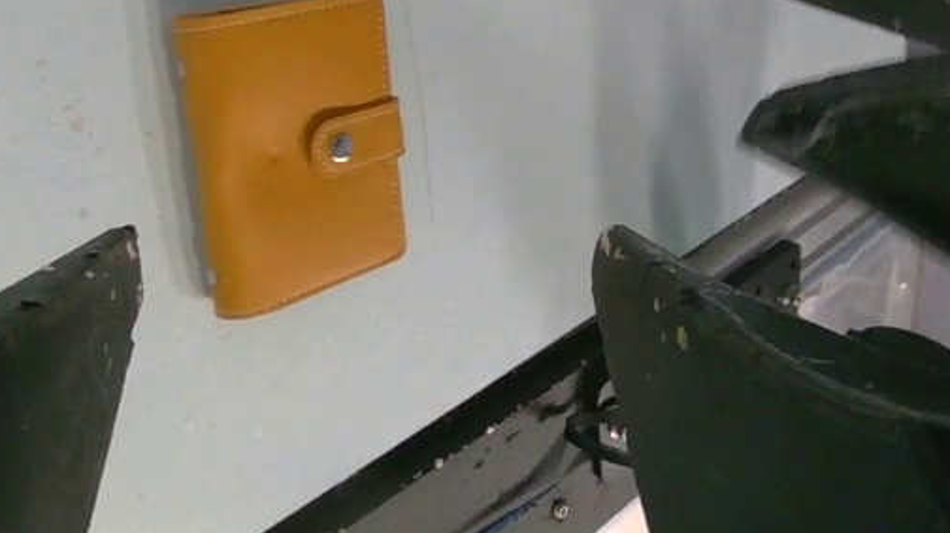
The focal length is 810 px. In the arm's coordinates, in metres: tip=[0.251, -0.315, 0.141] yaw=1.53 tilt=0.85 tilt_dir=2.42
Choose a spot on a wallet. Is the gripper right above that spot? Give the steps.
Wallet: at (293, 110)
Spot straight below the gripper: (122, 124)
Error right in the picture: about 0.051 m
Error up in the picture: about 0.001 m
Picture right, in the arm's axes = (cos(yaw), sin(yaw)) = (cos(1.53), sin(1.53)) = (0.041, 0.999)
Picture up, in the arm's axes = (-sin(yaw), cos(yaw)) = (-0.999, 0.041)
Move = error right * picture right + error up * picture up = 0.051 * (0.041, 0.999) + 0.001 * (-0.999, 0.041) = (0.001, 0.051) m
Goal = tip + move = (0.251, -0.315) + (0.001, 0.051) = (0.252, -0.264) m
Distance to move = sqrt(0.001^2 + 0.051^2) = 0.051 m
Lined up (within 0.02 m)? 0.051 >= 0.02, so no
